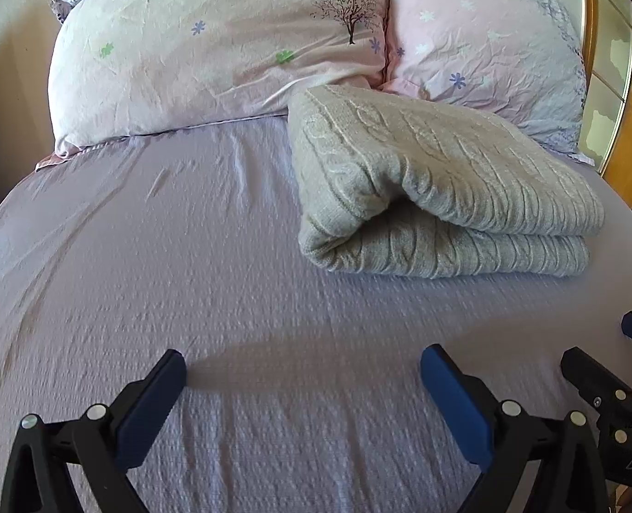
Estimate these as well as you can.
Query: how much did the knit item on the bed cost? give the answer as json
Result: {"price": null, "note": "can't tell the price from a photo"}
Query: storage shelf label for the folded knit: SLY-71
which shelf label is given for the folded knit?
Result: SLY-71
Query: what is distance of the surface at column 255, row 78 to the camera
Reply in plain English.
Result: In this image, the depth of the surface at column 255, row 78 is roughly 293 mm.
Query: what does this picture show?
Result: a bed with a light purple sheet, floral pillows and a folded beige cable-knit item, with dark gripper parts in the foreground.
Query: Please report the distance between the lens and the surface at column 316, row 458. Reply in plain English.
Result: The z-distance from the camera to the surface at column 316, row 458 is 89 mm.
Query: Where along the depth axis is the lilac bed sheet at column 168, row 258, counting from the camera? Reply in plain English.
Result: Judging by eye, the lilac bed sheet at column 168, row 258 is 159 mm from the camera.
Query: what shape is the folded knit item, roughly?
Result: roughly rectangular, with rounded edges
